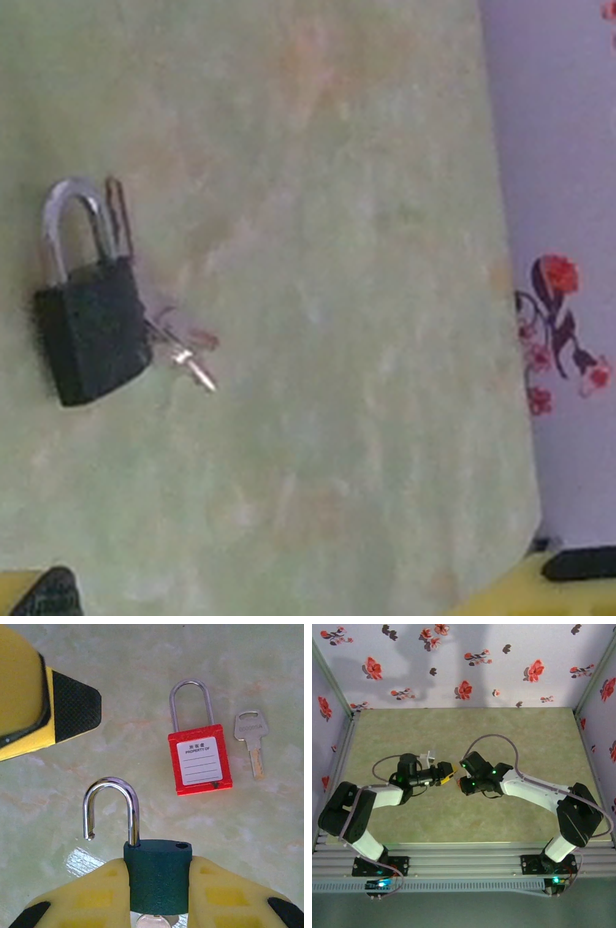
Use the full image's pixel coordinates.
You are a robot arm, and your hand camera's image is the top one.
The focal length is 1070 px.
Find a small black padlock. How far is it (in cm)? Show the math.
Pixel: (90, 335)
Edges: (54, 188), (110, 392)
Size in pixels = sqrt((110 - 54)**2 + (392 - 188)**2) = 212 px
Real size ~ 5.0 cm
Distance = focal length * real size / size in pixels = 1070 * 5.0 / 212 = 25.2 cm
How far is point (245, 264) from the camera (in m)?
0.350
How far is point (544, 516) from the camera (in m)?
0.782
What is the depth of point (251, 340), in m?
0.346
